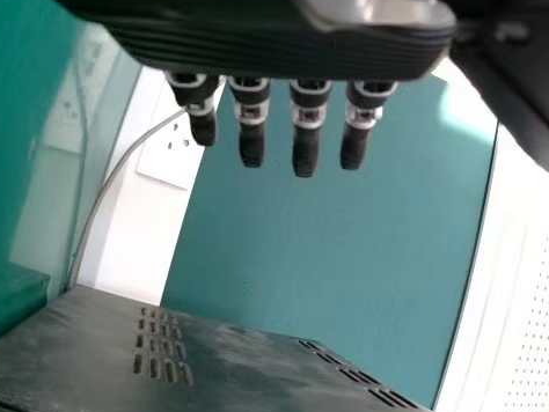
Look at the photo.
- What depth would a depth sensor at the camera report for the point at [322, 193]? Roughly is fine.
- about 608 mm
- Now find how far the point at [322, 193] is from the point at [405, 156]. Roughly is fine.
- about 145 mm
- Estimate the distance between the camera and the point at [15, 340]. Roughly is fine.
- about 192 mm
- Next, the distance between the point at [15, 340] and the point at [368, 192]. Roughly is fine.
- about 514 mm
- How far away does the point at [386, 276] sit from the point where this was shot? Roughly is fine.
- about 636 mm
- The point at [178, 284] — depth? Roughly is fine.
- about 543 mm
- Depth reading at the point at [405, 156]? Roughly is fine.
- about 648 mm
